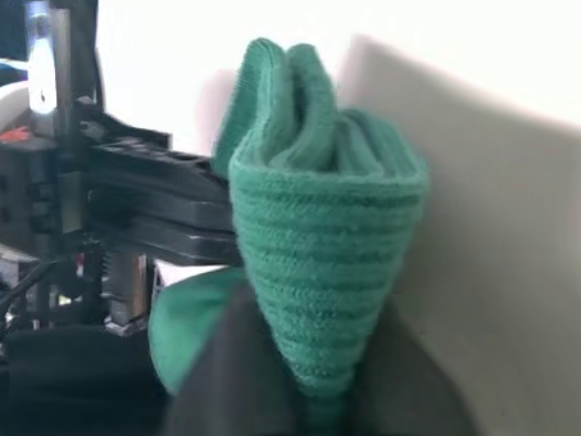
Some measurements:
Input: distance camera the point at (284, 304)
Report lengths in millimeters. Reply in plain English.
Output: The depth of the point at (284, 304) is 62 millimeters.
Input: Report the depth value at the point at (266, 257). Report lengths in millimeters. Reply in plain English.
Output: In camera coordinates, the point at (266, 257) has a depth of 63 millimeters.
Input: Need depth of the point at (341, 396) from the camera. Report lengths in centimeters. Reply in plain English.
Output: In camera coordinates, the point at (341, 396) has a depth of 6.3 centimeters.
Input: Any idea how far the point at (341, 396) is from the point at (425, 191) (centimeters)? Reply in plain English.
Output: The distance from the point at (341, 396) to the point at (425, 191) is 2.8 centimeters.
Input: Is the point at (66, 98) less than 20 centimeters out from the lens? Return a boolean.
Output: true
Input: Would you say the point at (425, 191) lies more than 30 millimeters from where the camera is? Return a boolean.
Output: true
